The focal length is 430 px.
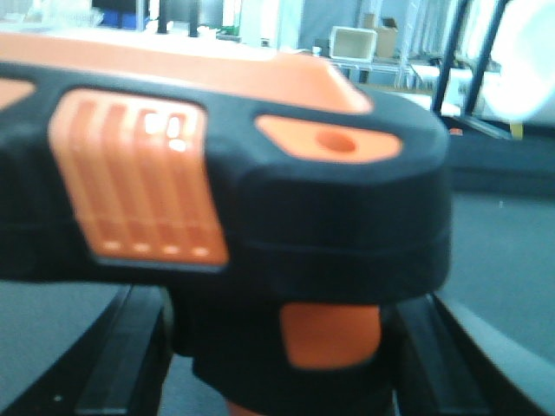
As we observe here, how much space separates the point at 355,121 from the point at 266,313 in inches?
1.46

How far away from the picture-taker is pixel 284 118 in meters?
0.065

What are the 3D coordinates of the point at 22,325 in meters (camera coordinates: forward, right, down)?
(0.318, -0.187, 0.097)

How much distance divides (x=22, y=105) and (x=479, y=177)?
73.1cm

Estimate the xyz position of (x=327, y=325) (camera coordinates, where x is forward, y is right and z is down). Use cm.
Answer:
(7.9, 0.9, 2.4)

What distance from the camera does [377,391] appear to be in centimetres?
9.2

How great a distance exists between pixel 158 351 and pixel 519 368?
0.064 meters

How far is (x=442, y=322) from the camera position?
0.088 m

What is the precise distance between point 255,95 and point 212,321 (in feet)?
0.144

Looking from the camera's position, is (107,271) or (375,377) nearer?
(107,271)

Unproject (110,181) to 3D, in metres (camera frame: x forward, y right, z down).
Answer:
(0.061, -0.024, -0.002)

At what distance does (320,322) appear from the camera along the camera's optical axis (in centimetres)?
7.8

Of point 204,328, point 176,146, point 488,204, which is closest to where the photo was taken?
point 176,146

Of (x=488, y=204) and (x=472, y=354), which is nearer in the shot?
(x=472, y=354)

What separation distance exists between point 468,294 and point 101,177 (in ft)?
1.371

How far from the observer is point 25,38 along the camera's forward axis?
0.069m

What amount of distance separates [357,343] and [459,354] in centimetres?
1.9

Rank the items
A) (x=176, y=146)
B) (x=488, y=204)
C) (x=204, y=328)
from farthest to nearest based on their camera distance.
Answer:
(x=488, y=204) → (x=204, y=328) → (x=176, y=146)

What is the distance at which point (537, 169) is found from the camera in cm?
69.5

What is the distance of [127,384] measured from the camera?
0.073m

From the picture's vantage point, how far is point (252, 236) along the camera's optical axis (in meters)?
0.059

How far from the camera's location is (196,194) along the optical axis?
0.060m
